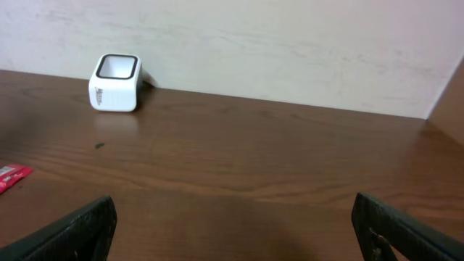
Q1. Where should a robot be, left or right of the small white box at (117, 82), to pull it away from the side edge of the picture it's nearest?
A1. right

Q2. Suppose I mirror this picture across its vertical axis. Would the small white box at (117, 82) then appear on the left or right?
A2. right

